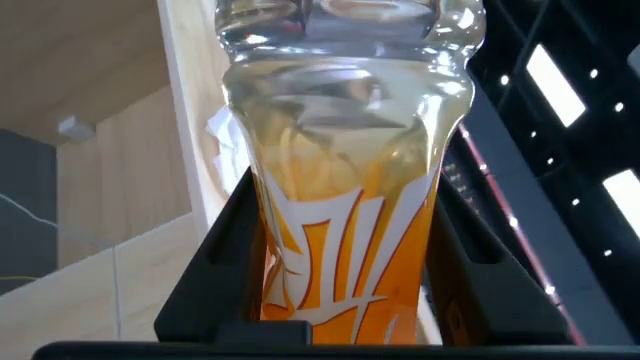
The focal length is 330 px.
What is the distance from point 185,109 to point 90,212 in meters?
1.132

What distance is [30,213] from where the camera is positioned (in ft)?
3.779

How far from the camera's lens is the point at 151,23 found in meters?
0.997

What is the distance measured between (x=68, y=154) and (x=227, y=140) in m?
1.290

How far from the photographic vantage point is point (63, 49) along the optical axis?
986 mm

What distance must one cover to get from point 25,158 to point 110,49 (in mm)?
588

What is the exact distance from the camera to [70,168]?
4.463 feet

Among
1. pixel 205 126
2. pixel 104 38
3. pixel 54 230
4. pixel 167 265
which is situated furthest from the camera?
pixel 54 230

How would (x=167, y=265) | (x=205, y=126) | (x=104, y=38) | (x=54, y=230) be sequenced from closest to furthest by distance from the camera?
(x=167, y=265) → (x=205, y=126) → (x=104, y=38) → (x=54, y=230)

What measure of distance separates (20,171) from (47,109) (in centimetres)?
25.5

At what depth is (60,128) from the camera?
124.0cm

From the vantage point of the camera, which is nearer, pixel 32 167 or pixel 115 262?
pixel 115 262

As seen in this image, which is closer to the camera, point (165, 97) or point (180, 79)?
point (180, 79)

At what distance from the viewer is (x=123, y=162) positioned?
130.8cm

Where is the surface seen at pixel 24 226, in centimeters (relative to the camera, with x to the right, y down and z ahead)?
(-101.5, 16.1, 112.1)

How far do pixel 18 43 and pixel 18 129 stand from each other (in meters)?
0.403

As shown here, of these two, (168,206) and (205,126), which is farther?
(168,206)

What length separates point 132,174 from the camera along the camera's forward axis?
126.5cm

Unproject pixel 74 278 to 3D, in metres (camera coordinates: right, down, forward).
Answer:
(-0.344, 0.139, 0.457)

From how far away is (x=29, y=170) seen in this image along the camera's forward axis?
1.216 metres

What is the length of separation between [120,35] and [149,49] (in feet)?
0.291

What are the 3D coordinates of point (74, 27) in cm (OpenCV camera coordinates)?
(-71.0, -44.4, 94.3)

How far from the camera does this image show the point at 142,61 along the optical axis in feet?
3.608
